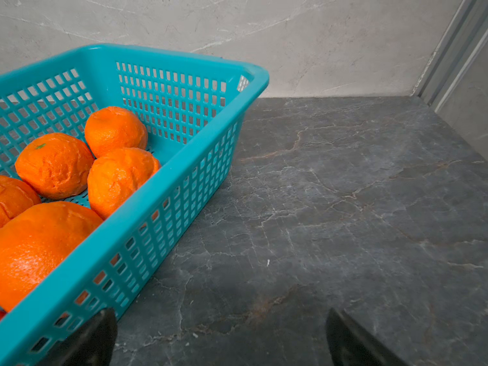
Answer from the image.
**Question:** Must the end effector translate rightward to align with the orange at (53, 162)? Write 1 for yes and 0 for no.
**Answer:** 0

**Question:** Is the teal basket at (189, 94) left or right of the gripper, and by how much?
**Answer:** left 4.4 cm

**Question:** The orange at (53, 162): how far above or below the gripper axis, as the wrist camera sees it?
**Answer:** up 2.1 cm

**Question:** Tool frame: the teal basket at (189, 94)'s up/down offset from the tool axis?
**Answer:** up 7.1 cm

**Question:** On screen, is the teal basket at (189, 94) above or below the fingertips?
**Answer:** above

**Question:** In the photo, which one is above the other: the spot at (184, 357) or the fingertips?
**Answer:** the fingertips

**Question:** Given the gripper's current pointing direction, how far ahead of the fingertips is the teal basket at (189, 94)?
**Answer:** 21.1 cm

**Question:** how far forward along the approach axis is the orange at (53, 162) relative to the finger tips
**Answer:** 13.4 cm

